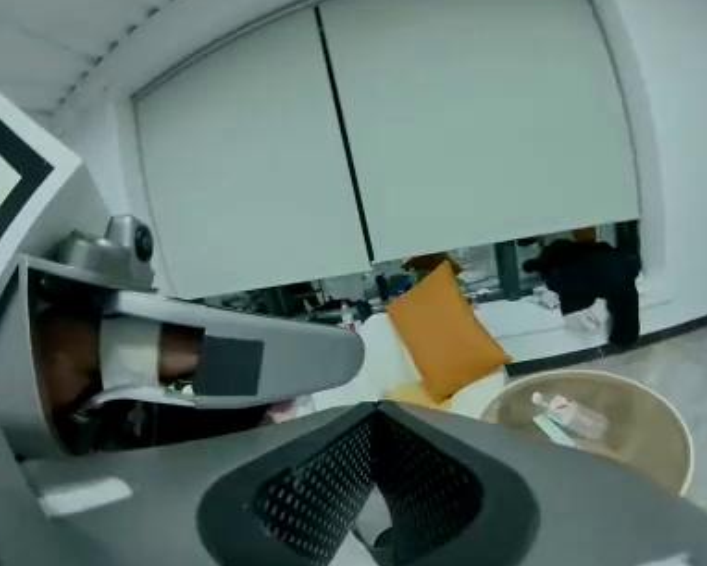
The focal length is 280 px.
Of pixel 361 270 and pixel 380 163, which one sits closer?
pixel 380 163

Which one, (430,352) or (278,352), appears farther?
(430,352)

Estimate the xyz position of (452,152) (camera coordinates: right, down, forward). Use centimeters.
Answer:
(54.4, -72.9, 140.3)

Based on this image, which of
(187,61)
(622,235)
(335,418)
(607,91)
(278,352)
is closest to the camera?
(335,418)

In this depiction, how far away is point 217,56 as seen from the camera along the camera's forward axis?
1.548 metres

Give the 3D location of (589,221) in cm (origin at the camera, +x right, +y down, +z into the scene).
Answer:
(140.1, -35.9, 131.2)

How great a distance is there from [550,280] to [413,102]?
1.316 metres

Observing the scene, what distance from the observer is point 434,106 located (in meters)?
1.349

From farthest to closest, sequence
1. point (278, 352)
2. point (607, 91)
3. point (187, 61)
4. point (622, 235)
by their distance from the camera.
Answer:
point (187, 61) > point (622, 235) > point (607, 91) > point (278, 352)

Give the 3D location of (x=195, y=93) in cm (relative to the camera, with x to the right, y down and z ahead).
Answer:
(-118.6, -135.6, 166.8)

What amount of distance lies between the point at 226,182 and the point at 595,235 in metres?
2.770

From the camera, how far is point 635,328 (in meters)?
1.144

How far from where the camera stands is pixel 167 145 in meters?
1.843

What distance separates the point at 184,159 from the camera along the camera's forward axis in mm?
1839

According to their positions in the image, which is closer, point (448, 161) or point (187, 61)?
point (448, 161)

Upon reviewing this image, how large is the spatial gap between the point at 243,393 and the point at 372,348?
1.367m

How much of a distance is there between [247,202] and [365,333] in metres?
1.167

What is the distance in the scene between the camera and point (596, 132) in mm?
1140

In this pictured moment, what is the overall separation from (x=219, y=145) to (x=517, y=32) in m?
2.020

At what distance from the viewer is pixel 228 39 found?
4.825 feet

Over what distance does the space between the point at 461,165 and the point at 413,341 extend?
996 millimetres

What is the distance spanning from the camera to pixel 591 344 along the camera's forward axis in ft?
4.310

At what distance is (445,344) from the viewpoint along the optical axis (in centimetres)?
116.2
